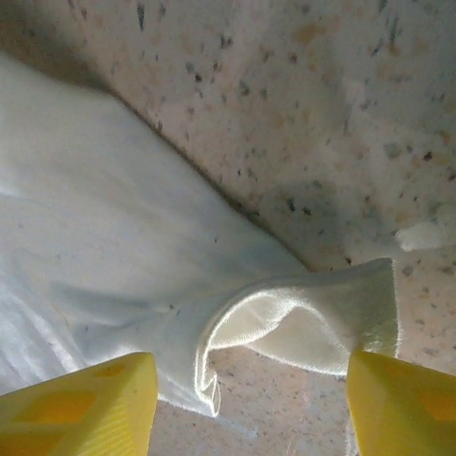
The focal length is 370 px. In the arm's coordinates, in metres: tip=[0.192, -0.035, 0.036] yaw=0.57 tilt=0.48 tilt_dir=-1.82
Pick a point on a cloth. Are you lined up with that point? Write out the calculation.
Cloth: at (90, 251)
Going straight down, the gripper lands at: (270, 318)
Offset right in the picture ≈ -0.076 m
Offset up in the picture ≈ -0.015 m (measured in the arm's xy plane; from this camera angle, the point appears above the landing spot)
Picture right, in the arm's axes = (cos(yaw), sin(yaw)) = (cos(0.57), sin(0.57)) = (0.842, 0.540)
Picture up, in the arm's axes = (-sin(yaw), cos(yaw)) = (-0.540, 0.842)
Move = offset right * picture right + offset up * picture up = -0.076 * (0.842, 0.540) + (-0.015) * (-0.540, 0.842) = (-0.056, -0.054) m
Target = tip + move = (0.192, -0.035) + (-0.056, -0.054) = (0.136, -0.089) m
Distance to move = sqrt((-0.056)^2 + (-0.054)^2) = 0.078 m
Lined up (within 0.02 m)? 0.078 >= 0.02, so no
